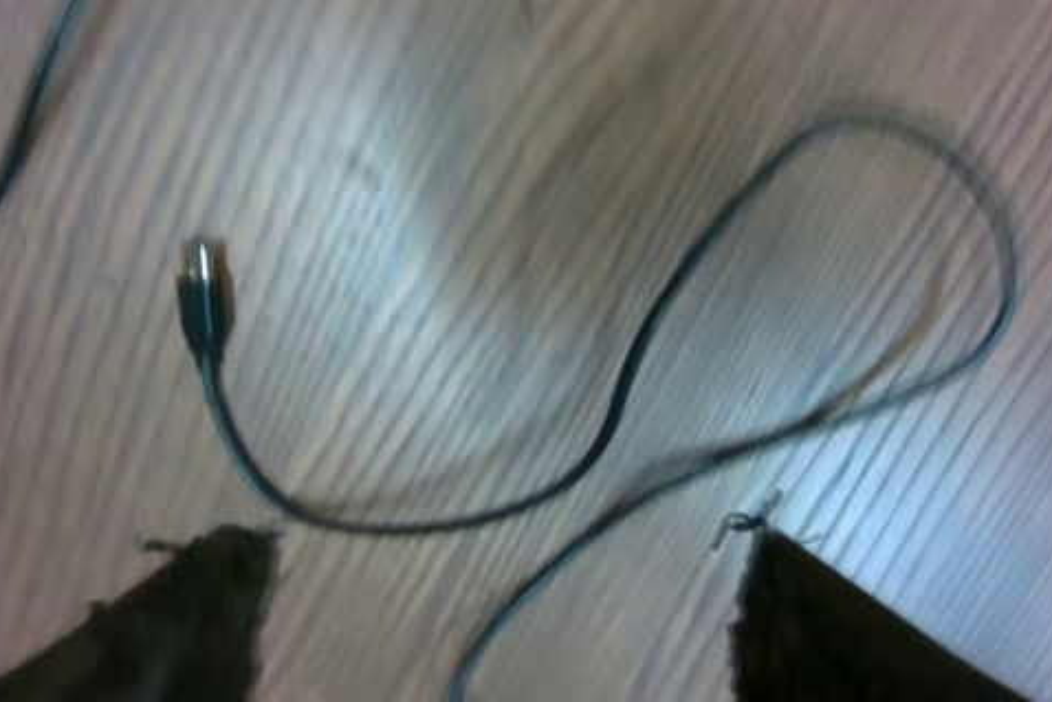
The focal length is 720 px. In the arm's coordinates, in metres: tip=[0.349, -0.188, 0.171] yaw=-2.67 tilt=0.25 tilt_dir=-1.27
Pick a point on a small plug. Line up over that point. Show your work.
Small plug: at (203, 280)
Spot straight below the gripper: (494, 309)
Error right in the picture ≈ -0.107 m
Error up in the picture ≈ 0.011 m
Picture right, in the arm's axes = (cos(yaw), sin(yaw)) = (cos(-2.67), sin(-2.67)) = (-0.891, -0.454)
Picture up, in the arm's axes = (-sin(yaw), cos(yaw)) = (0.454, -0.891)
Move = error right · picture right + error up · picture up = -0.107 · (-0.891, -0.454) + 0.011 · (0.454, -0.891) = (0.100, 0.039) m
New position = tip + move = (0.349, -0.188) + (0.100, 0.039) = (0.449, -0.149) m
Length of the move = √(0.100² + 0.039²) = 0.107 m
Lined up to begin with (within 0.02 m)? 0.107 ≥ 0.02, so no
